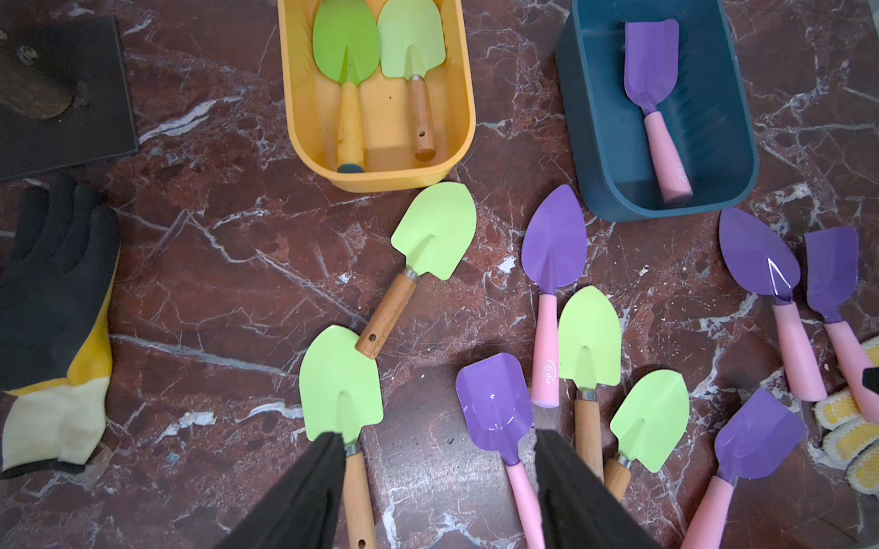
(1) If the photo were rotated 180 degrees, which side of the purple-bladed shovel at (764, 431) would the purple shovel at (556, 241) be on, right or left?
(1) right (2) left
Solution: 1
(2) Facing the lens head-on, would the purple-bladed shovel at (764, 431) be off to your right or left?
(1) left (2) right
Solution: 1
(3) Suppose the purple shovel at (556, 241) stays put and the gripper edges right from the camera's view. Does the gap between them shrink?
(1) yes (2) no
Solution: 1
